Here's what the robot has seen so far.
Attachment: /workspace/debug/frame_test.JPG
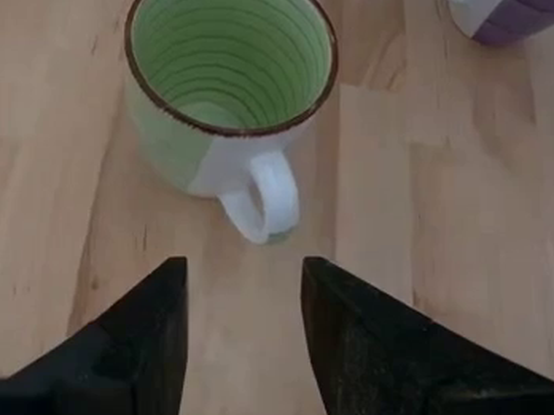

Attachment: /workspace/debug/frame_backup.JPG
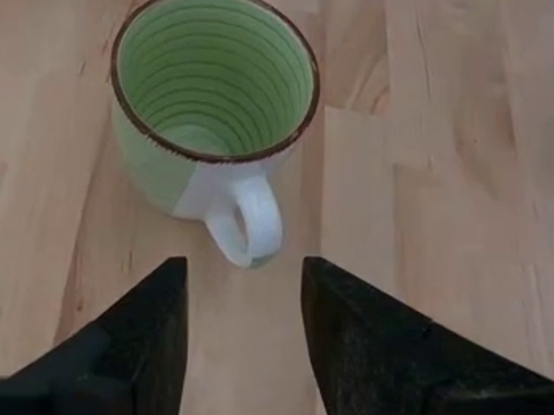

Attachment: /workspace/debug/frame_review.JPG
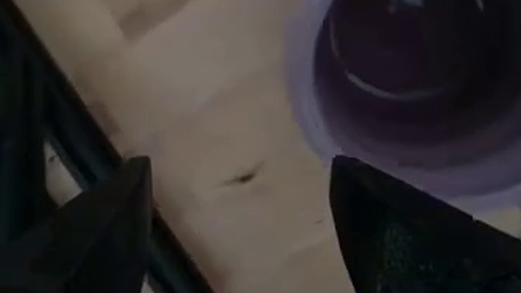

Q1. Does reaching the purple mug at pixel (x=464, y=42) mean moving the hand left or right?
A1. I'm going with right.

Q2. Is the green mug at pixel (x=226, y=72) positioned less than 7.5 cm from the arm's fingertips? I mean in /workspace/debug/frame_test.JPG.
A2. No

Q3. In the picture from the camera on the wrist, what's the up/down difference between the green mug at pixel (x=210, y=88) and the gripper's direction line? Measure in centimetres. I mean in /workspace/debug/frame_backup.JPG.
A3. Should be 1.7 cm up.

